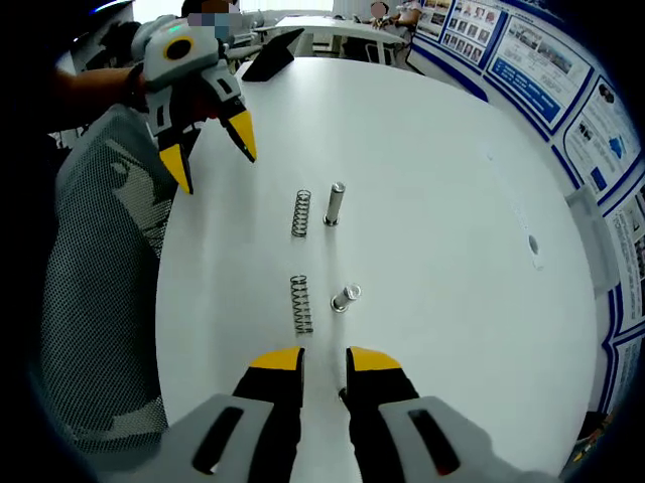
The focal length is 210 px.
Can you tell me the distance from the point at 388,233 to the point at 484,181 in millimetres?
259

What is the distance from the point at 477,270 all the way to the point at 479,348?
0.101 metres

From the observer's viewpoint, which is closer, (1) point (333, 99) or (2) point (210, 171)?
(2) point (210, 171)

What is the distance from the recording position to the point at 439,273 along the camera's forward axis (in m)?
0.218

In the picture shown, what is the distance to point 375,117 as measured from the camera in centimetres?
32.9

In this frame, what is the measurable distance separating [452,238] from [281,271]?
0.210 metres

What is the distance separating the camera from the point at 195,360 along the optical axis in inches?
6.13

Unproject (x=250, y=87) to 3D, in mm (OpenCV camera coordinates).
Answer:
(-173, -367, 357)

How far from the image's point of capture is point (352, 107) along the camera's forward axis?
0.337m

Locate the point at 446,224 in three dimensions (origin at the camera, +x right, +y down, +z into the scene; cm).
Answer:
(15.8, -3.1, 24.7)

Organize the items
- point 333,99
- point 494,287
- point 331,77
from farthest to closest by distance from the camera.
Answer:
point 331,77 > point 333,99 > point 494,287

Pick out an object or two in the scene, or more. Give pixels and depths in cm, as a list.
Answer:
- pins (346, 296): 14.3 cm

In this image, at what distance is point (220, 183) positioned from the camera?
23.8 cm

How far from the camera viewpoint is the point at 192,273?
0.624 feet

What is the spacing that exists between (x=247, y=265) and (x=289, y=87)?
40.1cm

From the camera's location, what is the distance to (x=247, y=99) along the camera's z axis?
0.331 meters

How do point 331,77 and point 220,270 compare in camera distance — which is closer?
point 220,270

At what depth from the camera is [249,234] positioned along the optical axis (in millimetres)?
214
